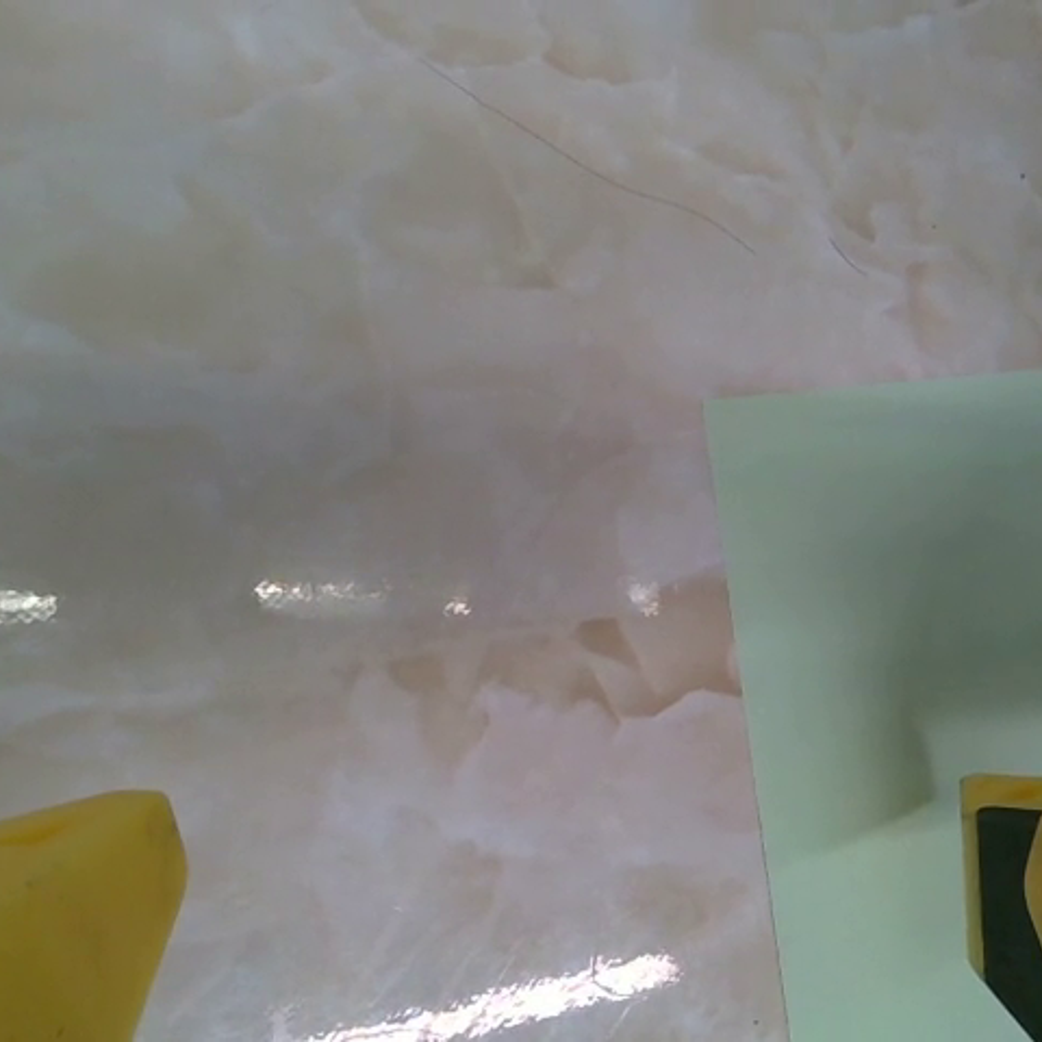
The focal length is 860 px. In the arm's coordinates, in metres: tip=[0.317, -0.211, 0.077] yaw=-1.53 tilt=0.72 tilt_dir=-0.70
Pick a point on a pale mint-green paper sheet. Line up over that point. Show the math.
Pale mint-green paper sheet: at (977, 574)
Spot straight below the gripper: (418, 739)
Error right in the image ≈ 0.140 m
Error up in the image ≈ 0.030 m
Image right, in the arm's axes = (cos(yaw), sin(yaw)) = (cos(-1.53), sin(-1.53)) = (0.041, -0.999)
Image up, in the arm's axes = (-sin(yaw), cos(yaw)) = (0.999, 0.041)
Move = error right * image right + error up * image up = 0.140 * (0.041, -0.999) + 0.030 * (0.999, 0.041) = (0.036, -0.139) m
New position = tip + move = (0.317, -0.211) + (0.036, -0.139) = (0.353, -0.350) m
Length of the move = sqrt(0.036^2 + (-0.139)^2) = 0.144 m
Already lined up (within 0.02 m)? 0.144 >= 0.02, so no
